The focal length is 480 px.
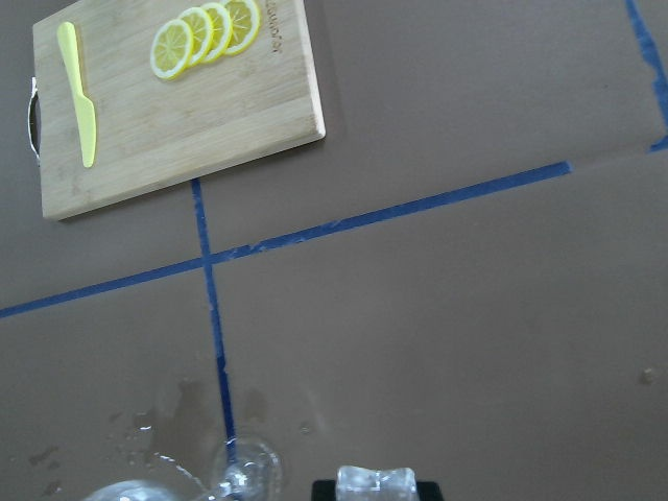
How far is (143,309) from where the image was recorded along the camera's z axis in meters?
0.48

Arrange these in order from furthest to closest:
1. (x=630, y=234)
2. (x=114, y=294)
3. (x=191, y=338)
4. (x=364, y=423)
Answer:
(x=114, y=294)
(x=191, y=338)
(x=364, y=423)
(x=630, y=234)

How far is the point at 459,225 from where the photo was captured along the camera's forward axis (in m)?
0.38

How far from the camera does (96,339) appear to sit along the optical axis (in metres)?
0.50

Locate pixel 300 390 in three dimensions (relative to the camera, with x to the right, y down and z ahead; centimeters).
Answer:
(-3.0, 12.2, 41.4)

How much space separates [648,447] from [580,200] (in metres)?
0.17

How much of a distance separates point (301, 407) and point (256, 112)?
26.6 cm

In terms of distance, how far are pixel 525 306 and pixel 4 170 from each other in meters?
0.60

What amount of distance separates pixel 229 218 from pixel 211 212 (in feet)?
0.07

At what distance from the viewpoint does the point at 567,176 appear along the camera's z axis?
35.9 centimetres

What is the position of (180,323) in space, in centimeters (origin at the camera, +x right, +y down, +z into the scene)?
(-14.9, 7.1, 46.5)

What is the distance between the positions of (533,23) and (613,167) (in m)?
0.13

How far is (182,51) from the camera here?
0.47 meters

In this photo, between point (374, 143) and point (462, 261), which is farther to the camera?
point (374, 143)

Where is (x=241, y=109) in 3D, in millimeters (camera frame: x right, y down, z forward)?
(-87, -130, 448)

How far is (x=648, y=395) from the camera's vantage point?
1.072 ft

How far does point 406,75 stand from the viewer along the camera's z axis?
1.351 feet

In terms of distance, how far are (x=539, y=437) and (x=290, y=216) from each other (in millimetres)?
265

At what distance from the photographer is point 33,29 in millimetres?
563

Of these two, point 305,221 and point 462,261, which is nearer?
point 462,261

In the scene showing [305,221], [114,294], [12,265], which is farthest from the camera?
[12,265]

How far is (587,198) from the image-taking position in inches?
13.91

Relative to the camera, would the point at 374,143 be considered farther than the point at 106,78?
No
